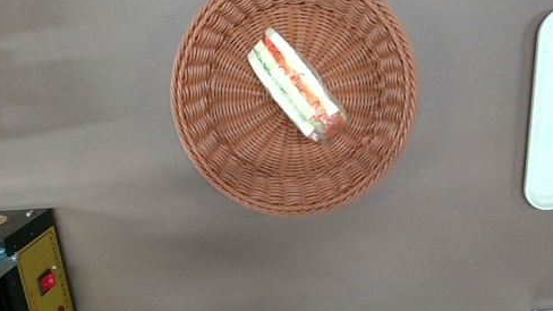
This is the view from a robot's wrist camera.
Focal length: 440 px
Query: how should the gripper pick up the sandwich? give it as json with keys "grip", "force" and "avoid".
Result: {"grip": "across the narrow sides near the middle", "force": "gentle", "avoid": "squashing it or tearing the wrapping"}
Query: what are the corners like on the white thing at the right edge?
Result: smoothly rounded
Query: Please work out how wide the round reddish-brown basket near 222,142 is.
Result: The round reddish-brown basket near 222,142: about 29.4 cm.
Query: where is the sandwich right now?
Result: the sandwich is in the reddish-brown wicker basket.
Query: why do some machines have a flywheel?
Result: a flywheel stores spinning energy so the machine runs more smoothly.
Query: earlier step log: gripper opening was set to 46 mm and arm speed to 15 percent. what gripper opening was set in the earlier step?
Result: the gripper opening was set to 46 mm.
Query: Quick check: width of the sandwich near 296,85?
Result: Around 5.3 cm, I'd say.
